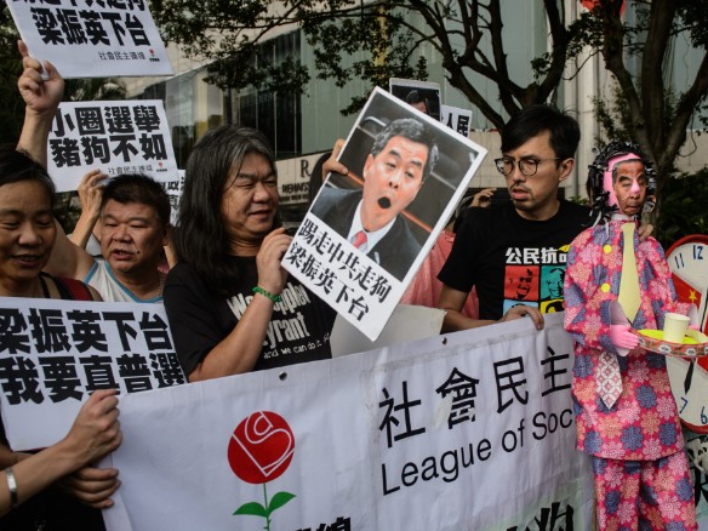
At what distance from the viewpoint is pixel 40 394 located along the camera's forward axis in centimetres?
207

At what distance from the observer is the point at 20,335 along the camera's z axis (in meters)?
2.09

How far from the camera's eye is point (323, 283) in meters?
2.27

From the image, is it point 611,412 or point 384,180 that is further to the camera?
point 611,412

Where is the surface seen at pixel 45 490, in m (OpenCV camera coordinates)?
(-0.74, 0.54, 2.04)

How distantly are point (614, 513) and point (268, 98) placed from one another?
24483mm

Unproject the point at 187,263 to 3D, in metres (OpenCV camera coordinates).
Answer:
(-0.48, -0.01, 2.47)

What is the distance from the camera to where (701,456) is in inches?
123

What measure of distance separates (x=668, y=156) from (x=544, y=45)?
428 inches

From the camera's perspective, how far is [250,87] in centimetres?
2637

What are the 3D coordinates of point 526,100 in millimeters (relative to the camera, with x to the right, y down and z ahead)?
(1990, -1906, 9783)

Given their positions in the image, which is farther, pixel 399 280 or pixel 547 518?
pixel 547 518

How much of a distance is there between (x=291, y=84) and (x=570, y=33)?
412 centimetres

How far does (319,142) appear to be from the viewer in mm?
24727

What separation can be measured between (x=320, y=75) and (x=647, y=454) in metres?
10.2

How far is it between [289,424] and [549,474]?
1171mm

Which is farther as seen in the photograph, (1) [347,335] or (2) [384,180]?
(1) [347,335]

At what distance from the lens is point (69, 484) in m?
1.94

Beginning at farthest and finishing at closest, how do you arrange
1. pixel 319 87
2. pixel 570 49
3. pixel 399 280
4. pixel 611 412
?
pixel 319 87, pixel 570 49, pixel 611 412, pixel 399 280

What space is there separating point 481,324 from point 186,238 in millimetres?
1198

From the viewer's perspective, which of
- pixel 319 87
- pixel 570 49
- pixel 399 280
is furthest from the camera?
pixel 319 87

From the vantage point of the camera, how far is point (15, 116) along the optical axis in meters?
22.3

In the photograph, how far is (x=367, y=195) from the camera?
233 centimetres
